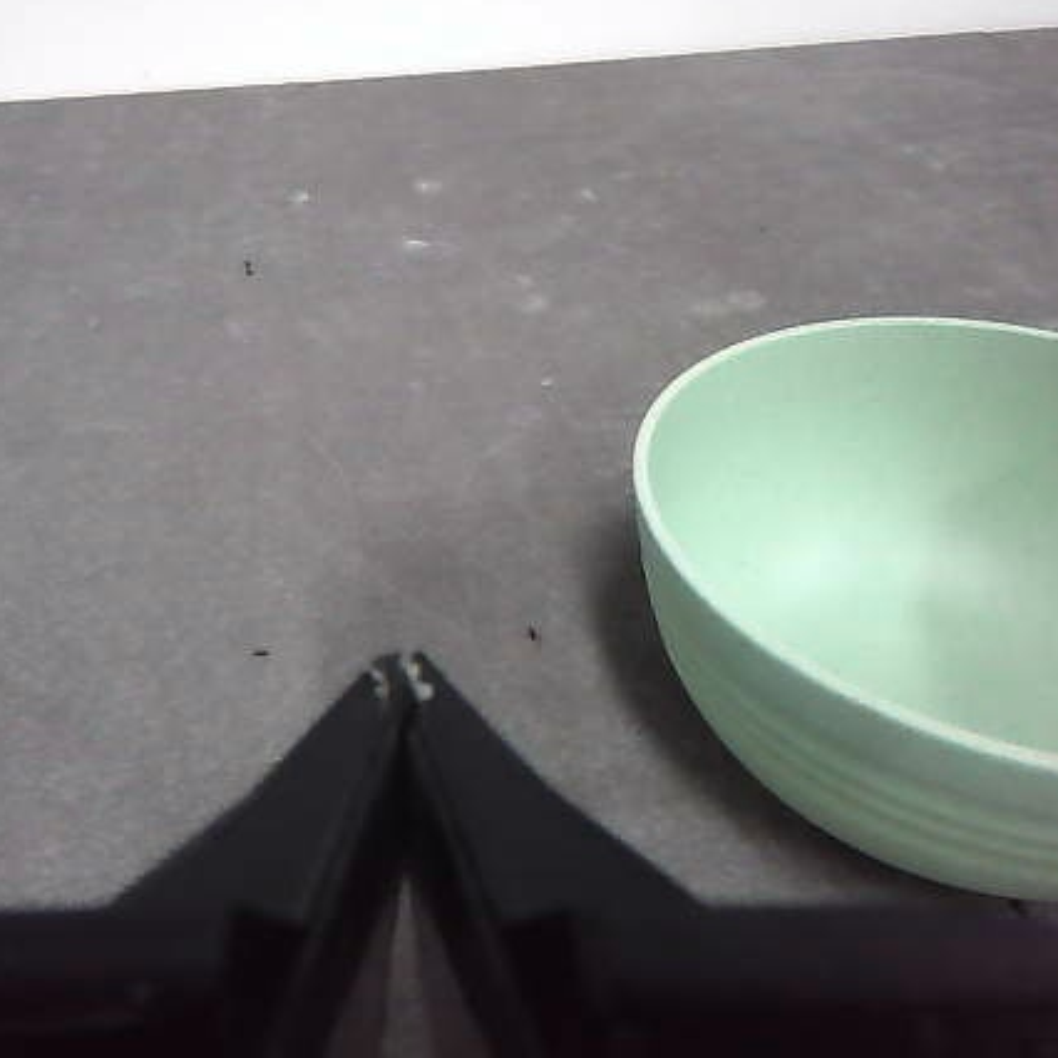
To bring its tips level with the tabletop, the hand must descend 0.115m.
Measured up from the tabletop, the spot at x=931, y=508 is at 0.028m.
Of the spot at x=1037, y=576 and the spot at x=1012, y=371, the spot at x=1012, y=371 is higher.
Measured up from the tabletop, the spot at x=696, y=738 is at 0.000m.
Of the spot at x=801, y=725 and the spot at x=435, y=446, the spot at x=801, y=725 is higher.
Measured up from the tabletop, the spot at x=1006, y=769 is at 0.070m.
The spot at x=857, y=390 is 0.058m above the tabletop.
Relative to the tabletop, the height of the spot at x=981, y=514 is 0.029m.
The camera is 0.212m above the tabletop.
